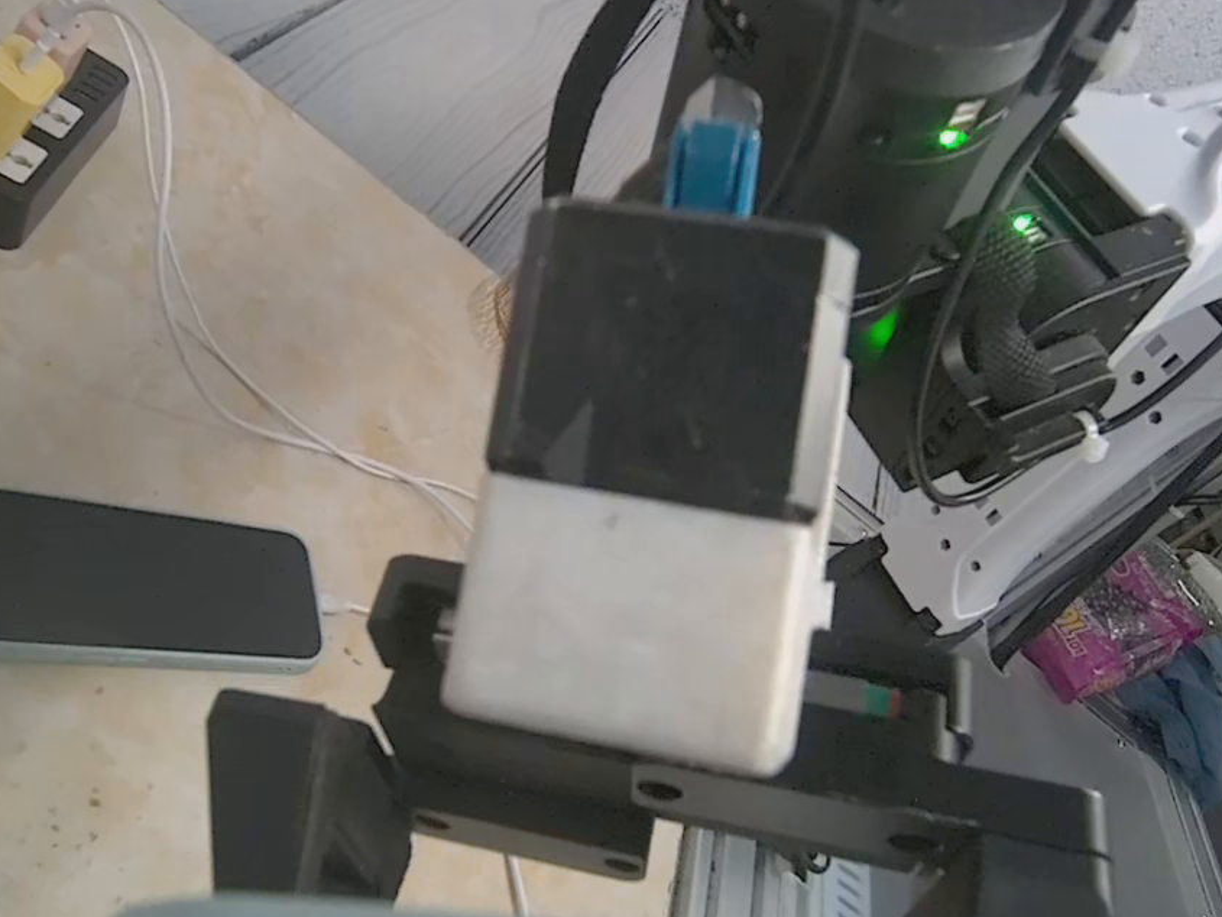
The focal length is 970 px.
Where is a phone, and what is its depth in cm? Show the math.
Position in the image: (87, 582)
Endpoints: (138, 664), (147, 509)
Size in the image = sqrt((147 - 138)^2 + (664 - 509)^2) = 155 px
Real size ≈ 6.8 cm
Depth = focal length * real size / size in the image = 970 * 6.8 / 155 = 42.6 cm
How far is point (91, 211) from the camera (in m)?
0.529
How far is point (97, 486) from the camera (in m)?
0.437
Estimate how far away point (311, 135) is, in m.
0.705
